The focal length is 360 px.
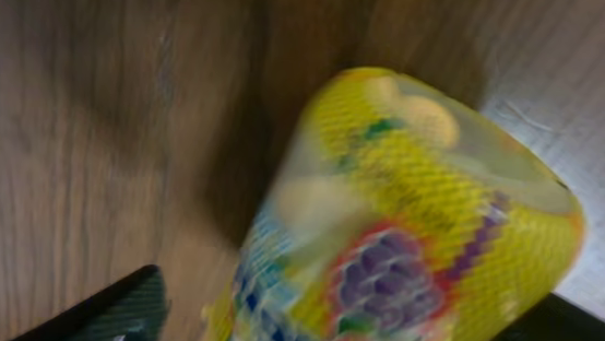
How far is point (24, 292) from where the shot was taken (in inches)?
6.54

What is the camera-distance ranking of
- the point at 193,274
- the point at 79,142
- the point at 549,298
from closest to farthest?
1. the point at 549,298
2. the point at 79,142
3. the point at 193,274

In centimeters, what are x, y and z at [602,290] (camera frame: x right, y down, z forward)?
(10.5, 4.2, 12.0)

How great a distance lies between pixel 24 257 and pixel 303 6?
155 mm

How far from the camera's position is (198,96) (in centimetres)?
10.4

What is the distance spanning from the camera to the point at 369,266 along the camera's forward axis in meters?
0.064

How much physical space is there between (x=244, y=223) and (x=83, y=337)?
0.062 metres

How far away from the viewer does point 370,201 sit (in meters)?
0.064

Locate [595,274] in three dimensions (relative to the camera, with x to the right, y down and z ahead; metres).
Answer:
(0.100, 0.036, 0.117)

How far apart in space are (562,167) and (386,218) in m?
0.070

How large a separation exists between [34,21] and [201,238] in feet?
0.273

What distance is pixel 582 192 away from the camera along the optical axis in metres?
0.102

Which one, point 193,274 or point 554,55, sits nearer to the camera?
point 554,55

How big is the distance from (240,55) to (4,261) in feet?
0.474

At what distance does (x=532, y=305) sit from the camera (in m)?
0.066

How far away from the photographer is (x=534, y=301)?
0.065 meters

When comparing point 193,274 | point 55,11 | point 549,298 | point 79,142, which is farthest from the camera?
point 193,274

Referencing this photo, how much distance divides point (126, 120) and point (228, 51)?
4.2 centimetres

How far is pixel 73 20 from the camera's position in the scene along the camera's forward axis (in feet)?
0.318

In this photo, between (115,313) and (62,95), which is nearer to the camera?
(115,313)

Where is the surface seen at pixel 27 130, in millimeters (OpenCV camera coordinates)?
(-90, -13, 119)

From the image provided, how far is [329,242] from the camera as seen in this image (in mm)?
67
